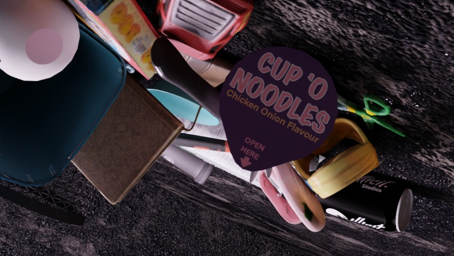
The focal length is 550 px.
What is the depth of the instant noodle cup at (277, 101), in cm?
62.8
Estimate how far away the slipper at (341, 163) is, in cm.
70.3
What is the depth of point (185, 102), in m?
0.80
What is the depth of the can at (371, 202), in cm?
92.5
